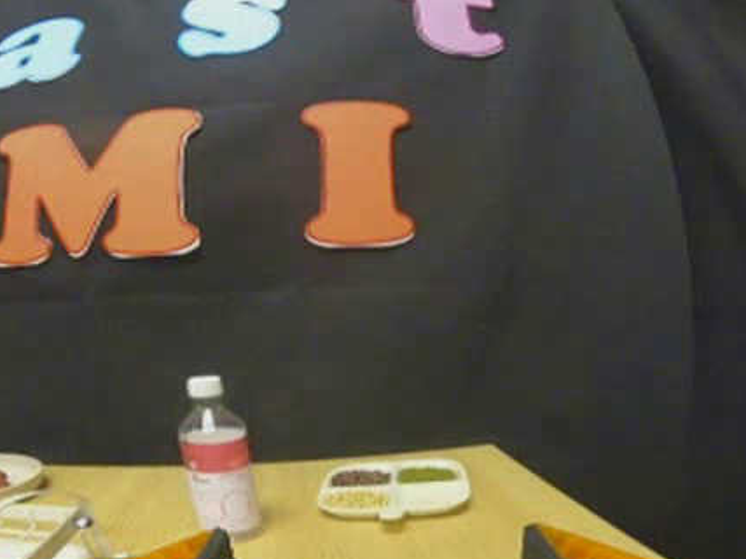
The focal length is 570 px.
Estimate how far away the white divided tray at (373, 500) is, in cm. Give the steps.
Real span ~ 16.0 cm
Edge pixels: (316, 496), (469, 483)
Span in the image = sqrt((469 - 316)**2 + (496 - 483)**2) = 154 px
Depth = focal length * real span / span in the image = 570 * 16.0 / 154 = 59.2 cm
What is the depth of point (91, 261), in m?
0.759
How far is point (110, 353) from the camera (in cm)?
77.0
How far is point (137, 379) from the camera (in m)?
0.776
